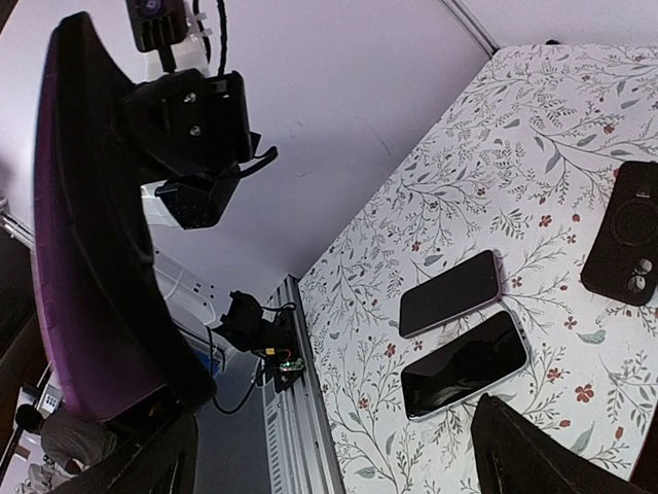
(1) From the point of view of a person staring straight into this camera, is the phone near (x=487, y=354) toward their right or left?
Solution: left
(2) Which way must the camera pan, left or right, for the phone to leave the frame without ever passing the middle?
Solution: left
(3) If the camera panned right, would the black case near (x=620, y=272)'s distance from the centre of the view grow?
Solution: no
